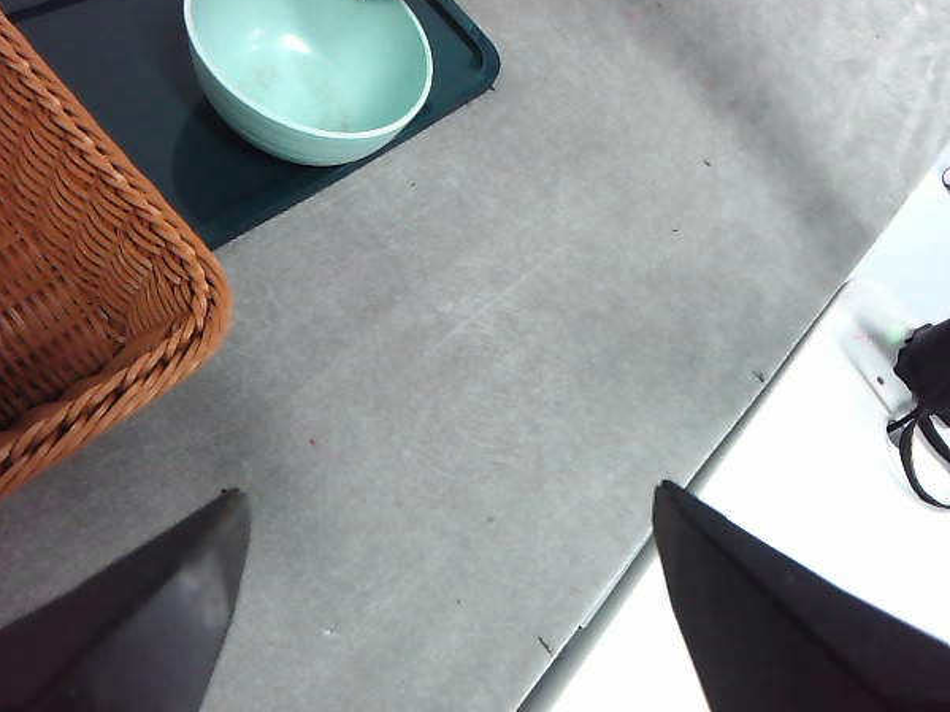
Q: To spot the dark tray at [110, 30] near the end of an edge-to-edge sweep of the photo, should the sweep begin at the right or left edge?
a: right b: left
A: a
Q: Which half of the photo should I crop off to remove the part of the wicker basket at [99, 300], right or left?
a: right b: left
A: b
